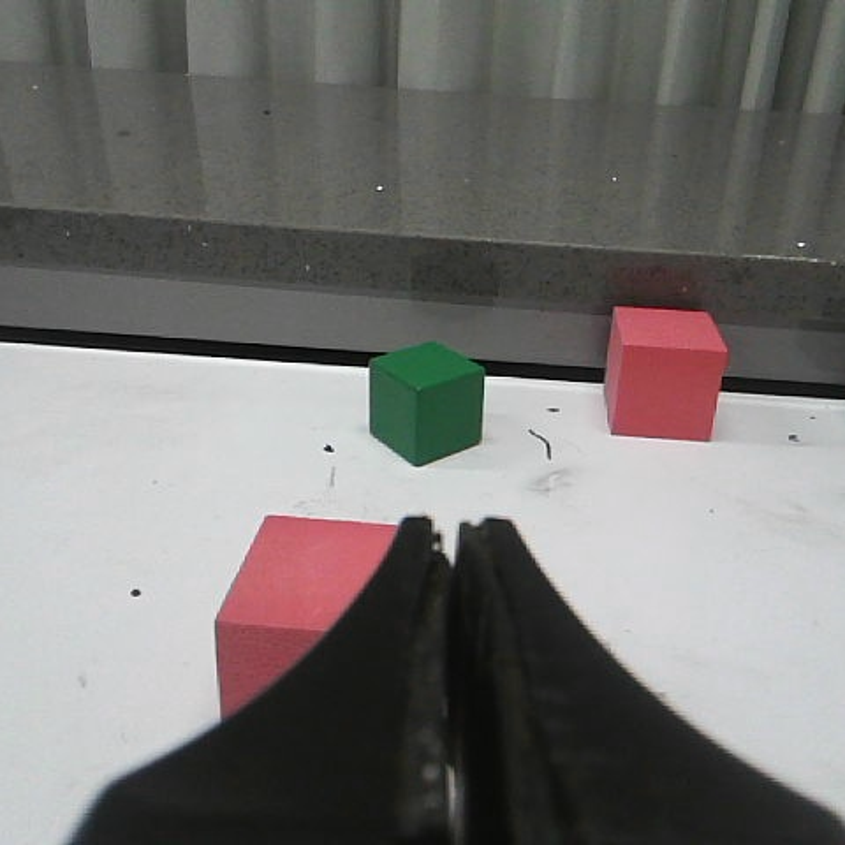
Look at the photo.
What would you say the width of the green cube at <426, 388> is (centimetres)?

6.3 centimetres.

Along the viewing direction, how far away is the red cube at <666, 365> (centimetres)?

49.8 centimetres.

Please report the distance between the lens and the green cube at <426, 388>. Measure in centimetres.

46.2 centimetres.

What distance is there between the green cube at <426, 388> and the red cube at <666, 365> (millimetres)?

142 millimetres.

